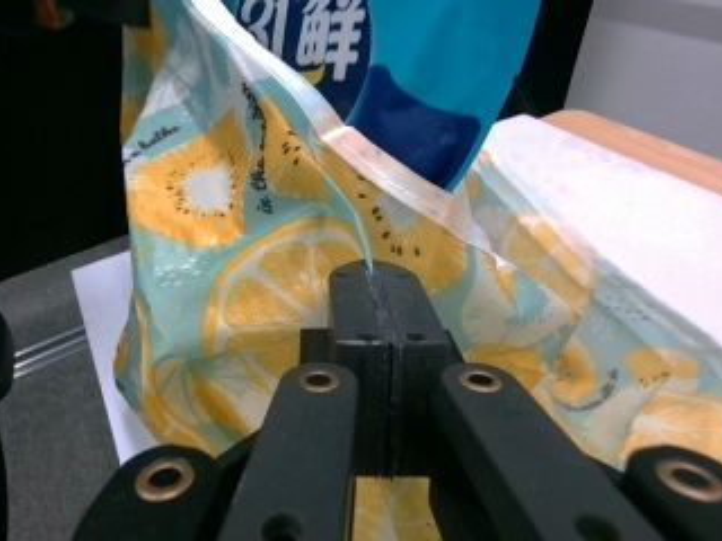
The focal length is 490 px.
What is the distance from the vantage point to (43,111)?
1061mm

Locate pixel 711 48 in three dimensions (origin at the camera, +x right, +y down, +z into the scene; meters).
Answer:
(0.872, -0.554, 1.281)

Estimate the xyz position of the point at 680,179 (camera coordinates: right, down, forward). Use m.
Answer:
(0.297, -0.085, 0.478)

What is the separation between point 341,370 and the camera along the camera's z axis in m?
0.073

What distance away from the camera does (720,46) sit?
1.265 meters

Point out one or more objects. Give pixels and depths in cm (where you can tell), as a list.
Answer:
- blue packet (423,68)
- lemon-print bag (233,280): 13.6 cm

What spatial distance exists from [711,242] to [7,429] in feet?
4.149

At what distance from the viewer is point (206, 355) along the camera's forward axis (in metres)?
0.134

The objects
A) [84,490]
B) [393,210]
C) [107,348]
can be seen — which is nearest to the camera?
[393,210]

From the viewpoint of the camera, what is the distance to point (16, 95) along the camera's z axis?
3.317 ft

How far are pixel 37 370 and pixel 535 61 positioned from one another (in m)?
1.556

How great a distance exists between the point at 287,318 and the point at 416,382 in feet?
0.181

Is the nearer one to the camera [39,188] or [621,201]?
[621,201]

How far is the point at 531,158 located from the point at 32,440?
1.104 m

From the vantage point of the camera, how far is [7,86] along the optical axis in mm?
992

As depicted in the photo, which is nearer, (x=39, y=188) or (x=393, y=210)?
(x=393, y=210)

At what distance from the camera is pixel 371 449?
0.083 meters

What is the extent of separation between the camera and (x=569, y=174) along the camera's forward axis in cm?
46.6
